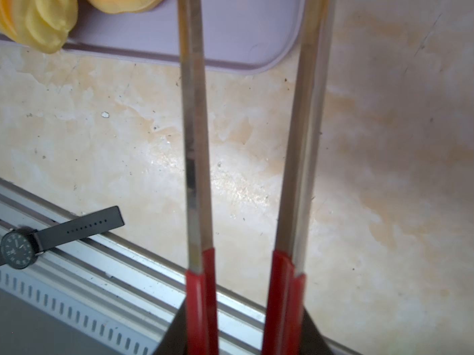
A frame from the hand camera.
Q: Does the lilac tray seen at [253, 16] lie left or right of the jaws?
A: right
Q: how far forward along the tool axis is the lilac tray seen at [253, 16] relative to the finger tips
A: 12.5 cm
